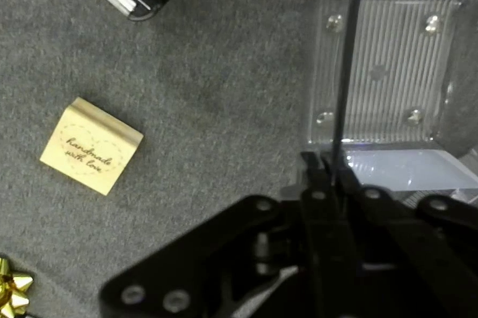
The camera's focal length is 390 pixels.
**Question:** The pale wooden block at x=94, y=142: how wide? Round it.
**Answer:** Probably around 5 cm.

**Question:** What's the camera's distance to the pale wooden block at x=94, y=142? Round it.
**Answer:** 28 cm from the camera.

